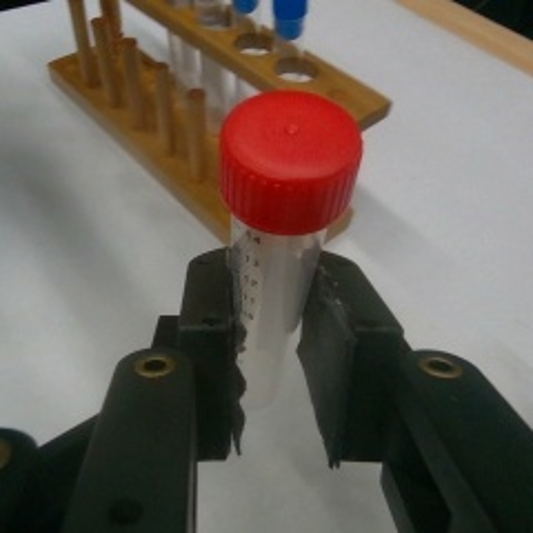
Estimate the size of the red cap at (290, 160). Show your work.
Real size ≈ 1.8 cm
Edges: (290, 92), (290, 234)
Size in the image = 234 - 92 = 142 px
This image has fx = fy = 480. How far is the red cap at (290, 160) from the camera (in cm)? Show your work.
Distance from the camera = focal length · real size / size in the image = 480 · 1.8 / 142 = 6.1 cm
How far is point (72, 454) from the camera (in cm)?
6.6
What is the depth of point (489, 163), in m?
0.33
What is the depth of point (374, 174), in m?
0.32
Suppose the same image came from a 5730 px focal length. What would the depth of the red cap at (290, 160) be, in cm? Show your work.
Distance from the camera = focal length · real size / size in the image = 5730 · 1.8 / 142 = 72.6 cm
